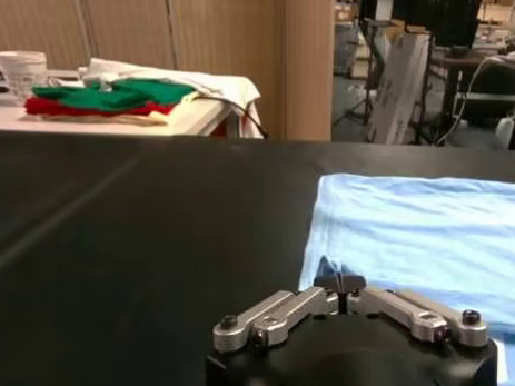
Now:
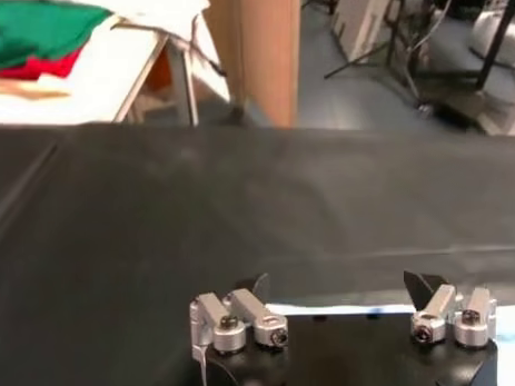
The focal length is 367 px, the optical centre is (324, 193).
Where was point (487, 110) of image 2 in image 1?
hidden
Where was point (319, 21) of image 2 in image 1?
[355, 130]
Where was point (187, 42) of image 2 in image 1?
[242, 110]
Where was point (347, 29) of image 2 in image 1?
[378, 133]
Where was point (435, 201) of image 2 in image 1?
[402, 172]
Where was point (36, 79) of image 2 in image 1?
[148, 114]
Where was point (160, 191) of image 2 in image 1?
[219, 161]
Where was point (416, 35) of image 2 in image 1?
[438, 133]
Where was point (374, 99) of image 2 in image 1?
hidden
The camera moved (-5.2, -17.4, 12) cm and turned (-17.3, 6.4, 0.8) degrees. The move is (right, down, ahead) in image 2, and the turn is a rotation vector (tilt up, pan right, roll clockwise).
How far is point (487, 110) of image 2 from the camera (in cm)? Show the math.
Match in image 1: hidden, so can't triangulate
Depth by eye ≈ 203.7 cm
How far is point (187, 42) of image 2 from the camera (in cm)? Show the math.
Match in image 1: (242, 110)
Lens distortion: small
Without the rotation = (242, 110) rotated by (17.3, -6.4, -0.8) degrees = (181, -23)
Shift in y = -23 - 42 = -65 px
Pixels from centre = -23 - 193 = -216 px
Depth = (focal length · move down - pixels from centre · move ahead) / shift = (367 · (-17.4) - (-216) · 12) / (-65) = (-6385.8 - (-2592)) / (-65) = -3793.8 / (-65) = 58.4 cm
